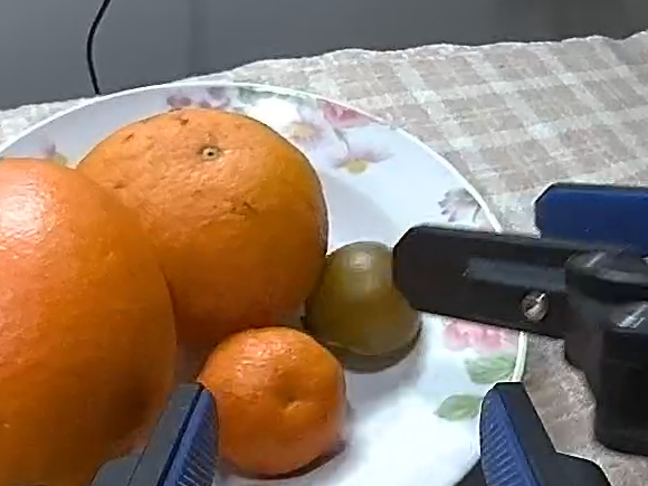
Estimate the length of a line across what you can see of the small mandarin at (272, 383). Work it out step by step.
Physical size ≈ 3.8 cm
Edge pixels: (256, 329), (301, 474)
Size in pixels = √((301 − 256)² + (474 − 329)²) = 152 px
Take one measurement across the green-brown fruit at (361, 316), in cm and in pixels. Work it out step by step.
Physical size ≈ 3.6 cm
Edge pixels: (333, 251), (382, 366)
Size in pixels = √((382 − 333)² + (366 − 251)²) = 125 px
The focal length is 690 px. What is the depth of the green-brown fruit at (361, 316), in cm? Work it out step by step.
Depth = focal length × physical size / size in pixels = 690 × 3.6 / 125 = 19.9 cm
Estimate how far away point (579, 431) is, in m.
0.20
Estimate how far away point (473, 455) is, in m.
0.15
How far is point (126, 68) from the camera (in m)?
0.46
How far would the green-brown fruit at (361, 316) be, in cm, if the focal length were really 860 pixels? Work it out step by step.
Depth = focal length × physical size / size in pixels = 860 × 3.6 / 125 = 24.8 cm
